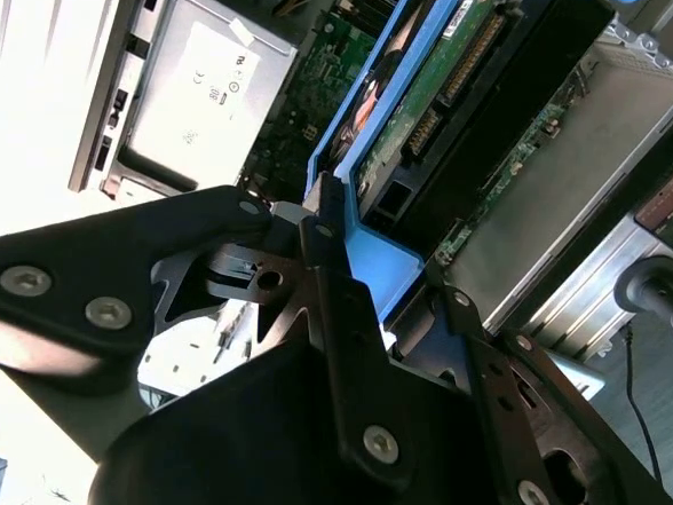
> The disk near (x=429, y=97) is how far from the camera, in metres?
around 0.125 metres
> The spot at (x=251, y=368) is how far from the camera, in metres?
around 0.074 metres
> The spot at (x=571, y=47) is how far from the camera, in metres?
around 0.112 metres
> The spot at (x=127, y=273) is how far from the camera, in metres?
around 0.077 metres
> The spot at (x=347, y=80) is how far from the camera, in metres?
around 0.424 metres
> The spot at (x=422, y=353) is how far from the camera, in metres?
around 0.118 metres
